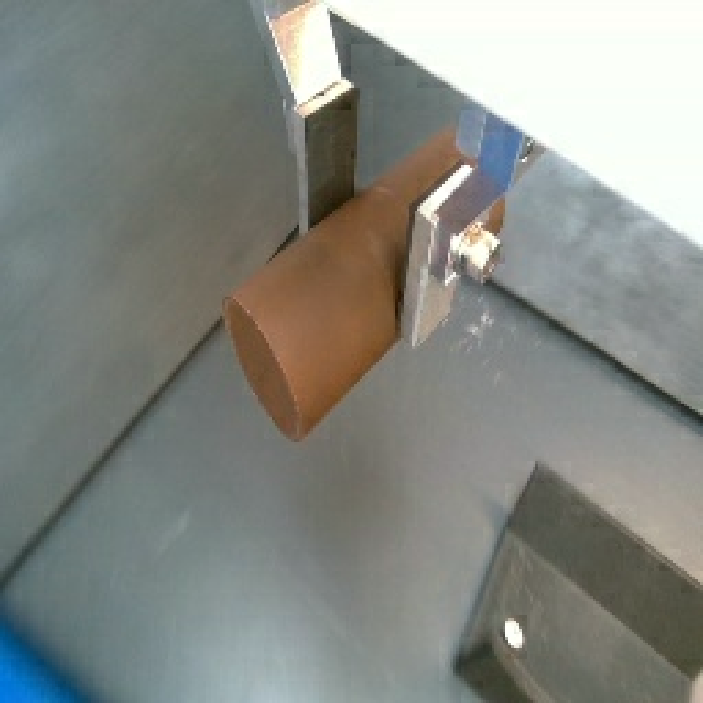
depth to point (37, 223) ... 27.5cm
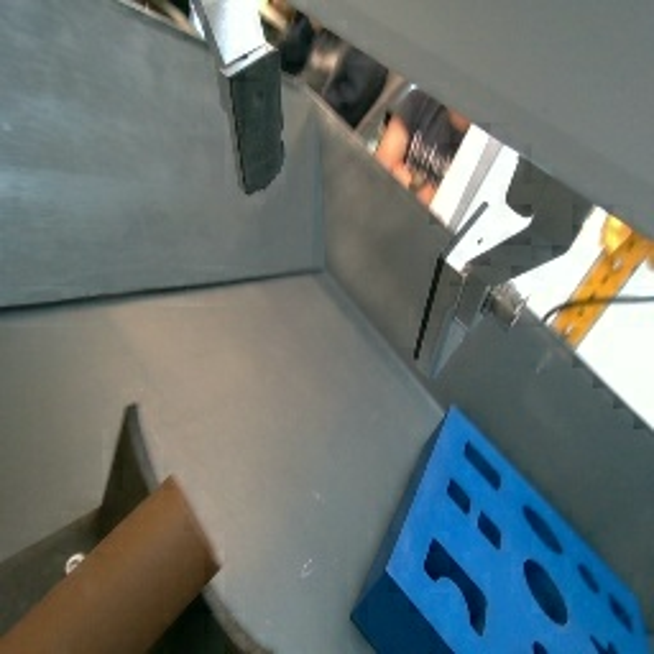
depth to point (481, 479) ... 39.4cm
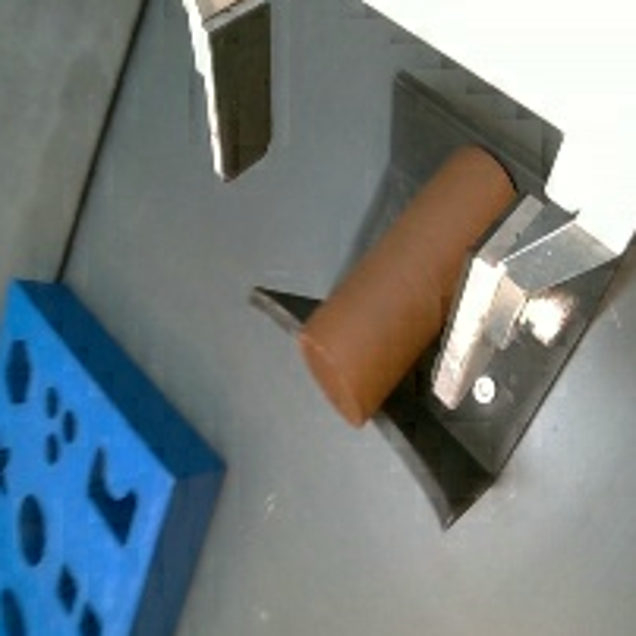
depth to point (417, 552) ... 26.6cm
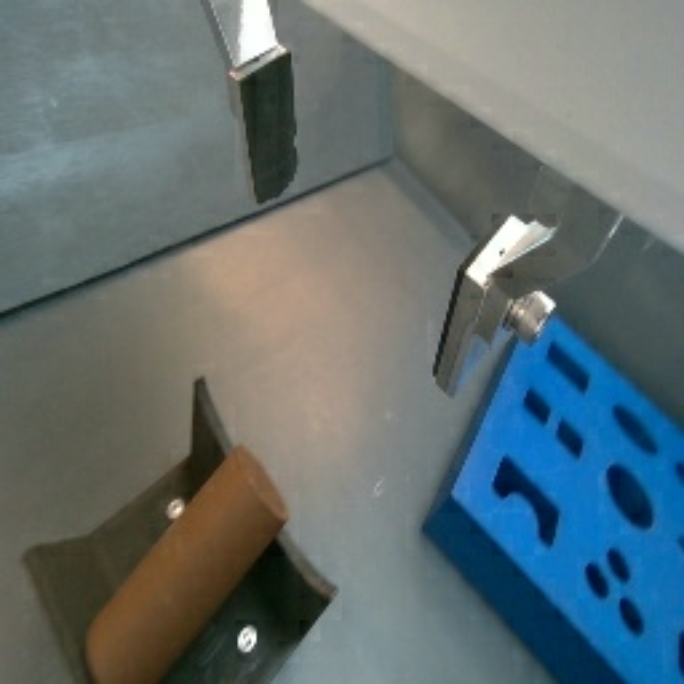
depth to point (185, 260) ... 38.7cm
